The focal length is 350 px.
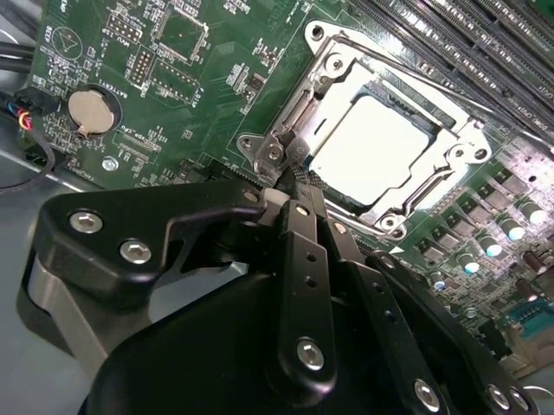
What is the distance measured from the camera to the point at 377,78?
0.454ft

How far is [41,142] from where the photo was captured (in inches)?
5.81

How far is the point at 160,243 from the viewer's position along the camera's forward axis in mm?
75

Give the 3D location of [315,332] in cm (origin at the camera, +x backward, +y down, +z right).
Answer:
(-6.8, 2.5, 0.8)

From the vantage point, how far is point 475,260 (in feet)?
0.629

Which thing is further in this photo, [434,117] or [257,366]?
[434,117]

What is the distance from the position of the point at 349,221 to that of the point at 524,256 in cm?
10.3

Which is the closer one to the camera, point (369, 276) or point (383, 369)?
point (383, 369)

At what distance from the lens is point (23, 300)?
0.250ft

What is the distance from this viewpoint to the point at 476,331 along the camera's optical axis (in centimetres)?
22.5

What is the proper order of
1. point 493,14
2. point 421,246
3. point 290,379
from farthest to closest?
point 421,246, point 493,14, point 290,379

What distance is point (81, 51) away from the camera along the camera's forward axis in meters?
0.142

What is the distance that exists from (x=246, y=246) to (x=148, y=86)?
89 millimetres

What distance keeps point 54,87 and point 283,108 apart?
0.102m

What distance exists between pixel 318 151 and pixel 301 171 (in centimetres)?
1.2

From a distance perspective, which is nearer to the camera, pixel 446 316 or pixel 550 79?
pixel 446 316

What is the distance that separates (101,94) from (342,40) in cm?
10.3

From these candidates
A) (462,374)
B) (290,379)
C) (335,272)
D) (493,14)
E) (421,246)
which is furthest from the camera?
(421,246)

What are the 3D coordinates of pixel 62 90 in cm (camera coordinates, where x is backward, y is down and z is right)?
(-15.1, -5.2, -9.5)

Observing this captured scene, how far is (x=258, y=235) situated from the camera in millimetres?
110

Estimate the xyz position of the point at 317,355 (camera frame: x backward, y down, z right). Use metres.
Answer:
(-0.064, 0.028, 0.008)

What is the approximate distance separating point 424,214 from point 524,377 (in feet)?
0.406

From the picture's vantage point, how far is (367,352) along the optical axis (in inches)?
2.99
